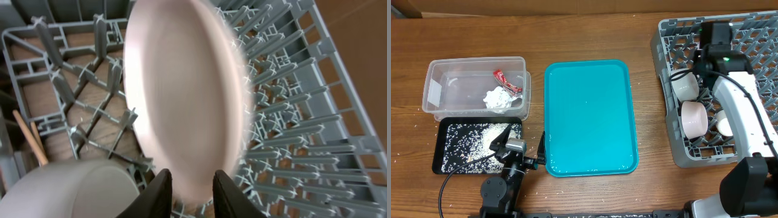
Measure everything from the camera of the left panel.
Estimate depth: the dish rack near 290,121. Approx. 37.6 centimetres
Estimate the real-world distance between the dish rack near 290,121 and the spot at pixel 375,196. Approx. 17.5 centimetres
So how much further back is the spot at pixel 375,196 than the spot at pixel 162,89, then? Approx. 11.3 centimetres
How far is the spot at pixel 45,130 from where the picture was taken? Approx. 22.9 centimetres
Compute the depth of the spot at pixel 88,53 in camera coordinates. Approx. 27.1 centimetres
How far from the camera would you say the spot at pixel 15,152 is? Approx. 17.6 centimetres
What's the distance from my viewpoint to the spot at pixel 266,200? Approx. 30.9 centimetres
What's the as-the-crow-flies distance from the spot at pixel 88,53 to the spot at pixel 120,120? Approx. 10.5 centimetres
